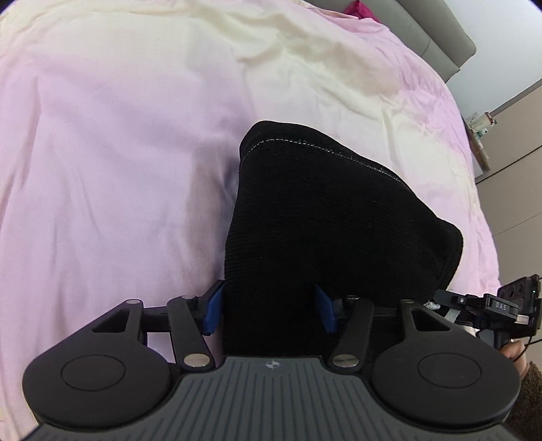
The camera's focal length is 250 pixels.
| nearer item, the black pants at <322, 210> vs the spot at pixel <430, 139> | the black pants at <322, 210> |
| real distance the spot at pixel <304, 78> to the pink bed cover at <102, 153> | 10.4 in |
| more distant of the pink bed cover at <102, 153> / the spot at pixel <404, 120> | the spot at pixel <404, 120> |
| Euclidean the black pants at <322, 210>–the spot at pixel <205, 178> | 3.5 in |
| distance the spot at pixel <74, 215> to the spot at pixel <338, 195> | 6.3 in |
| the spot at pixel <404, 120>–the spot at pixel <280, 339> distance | 21.7 in |
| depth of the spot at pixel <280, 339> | 5.3 in |
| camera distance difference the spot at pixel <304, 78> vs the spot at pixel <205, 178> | 4.4 in |
